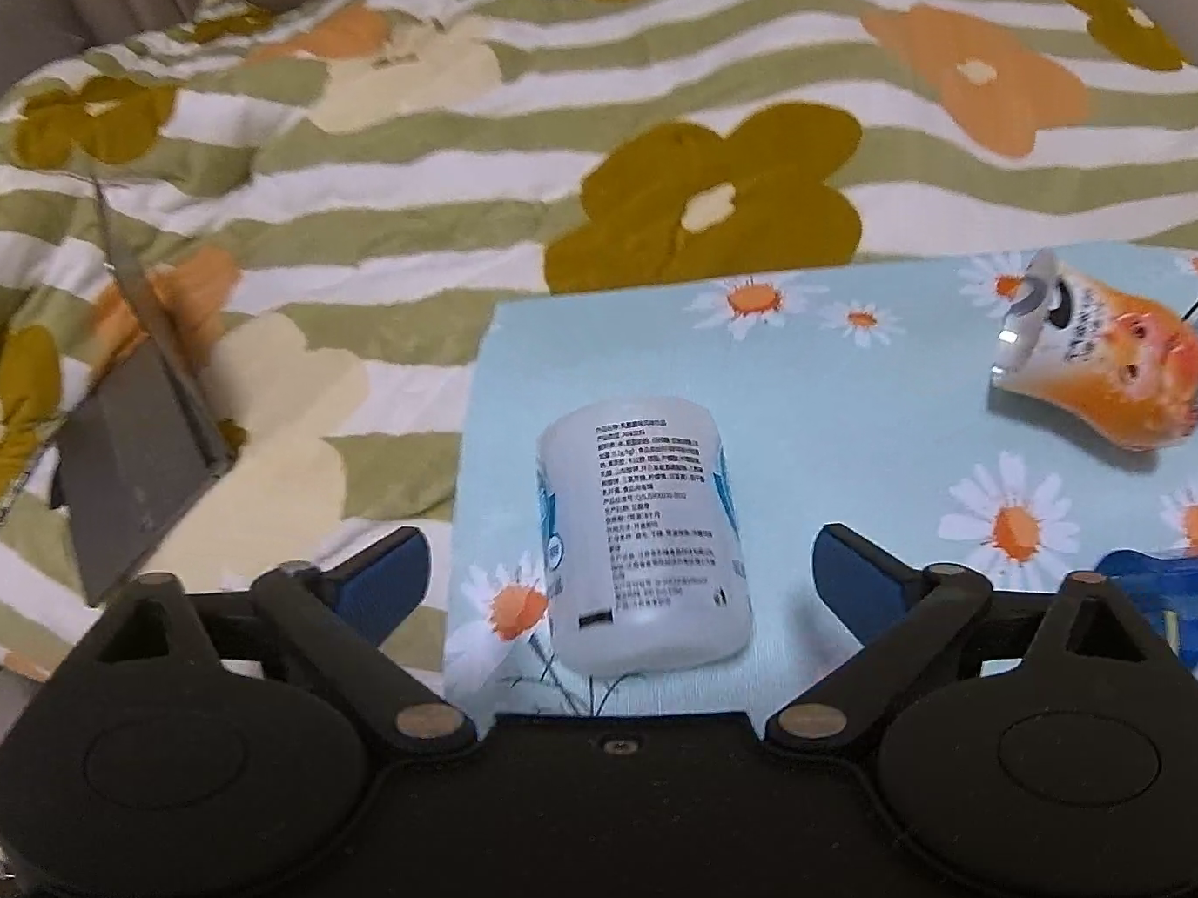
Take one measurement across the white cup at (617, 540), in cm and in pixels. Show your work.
Real size ≈ 5.6 cm
Endpoints: (543, 554), (735, 519)
Apparent size = √((735 - 543)² + (554 - 519)²) = 195 px
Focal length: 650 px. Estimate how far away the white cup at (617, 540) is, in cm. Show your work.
Depth = focal length × real size / apparent size = 650 × 5.6 / 195 = 18.7 cm
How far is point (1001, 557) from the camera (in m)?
0.20
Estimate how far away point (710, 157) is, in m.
0.57
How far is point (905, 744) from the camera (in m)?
0.05
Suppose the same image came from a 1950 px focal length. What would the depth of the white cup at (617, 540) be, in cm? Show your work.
Depth = focal length × real size / apparent size = 1950 × 5.6 / 195 = 56.0 cm
